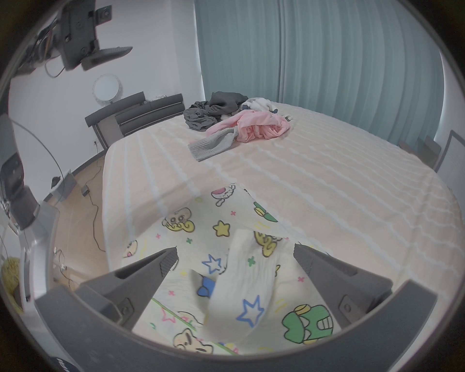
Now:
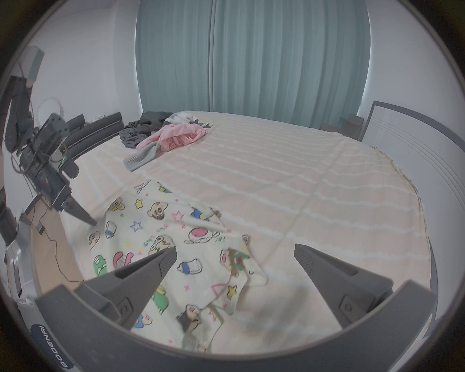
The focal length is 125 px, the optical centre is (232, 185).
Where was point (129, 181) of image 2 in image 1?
[196, 176]
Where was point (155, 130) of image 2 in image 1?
[227, 114]
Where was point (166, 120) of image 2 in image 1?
[244, 104]
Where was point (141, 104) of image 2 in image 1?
[203, 88]
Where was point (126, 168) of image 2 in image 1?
[191, 155]
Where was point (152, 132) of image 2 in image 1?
[224, 116]
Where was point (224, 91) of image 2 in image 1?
[297, 83]
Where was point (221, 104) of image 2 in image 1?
[292, 97]
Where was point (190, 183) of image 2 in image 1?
[289, 201]
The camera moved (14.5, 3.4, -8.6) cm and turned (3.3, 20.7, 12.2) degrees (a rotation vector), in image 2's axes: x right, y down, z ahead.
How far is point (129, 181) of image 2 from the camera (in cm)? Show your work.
Same point in image 1: (196, 176)
Lens distortion: too large to triangulate
Estimated depth ≈ 33.8 cm
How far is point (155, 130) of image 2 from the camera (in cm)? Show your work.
Same point in image 1: (227, 114)
Lens distortion: too large to triangulate
Estimated depth ≈ 55.6 cm
